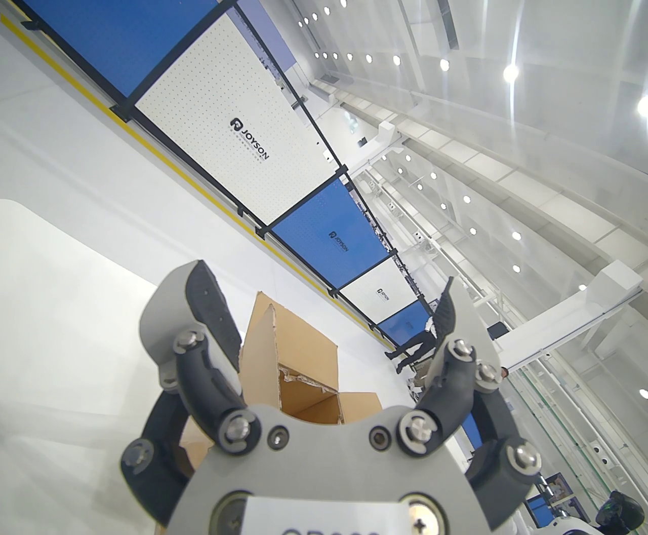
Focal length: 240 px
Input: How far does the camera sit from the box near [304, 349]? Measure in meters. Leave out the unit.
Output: 0.54
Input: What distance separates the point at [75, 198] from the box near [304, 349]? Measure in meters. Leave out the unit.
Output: 1.42
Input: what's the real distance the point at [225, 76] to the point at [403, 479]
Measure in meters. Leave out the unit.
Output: 2.50
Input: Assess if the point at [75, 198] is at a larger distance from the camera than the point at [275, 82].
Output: No
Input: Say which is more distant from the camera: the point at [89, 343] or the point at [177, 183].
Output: point at [177, 183]
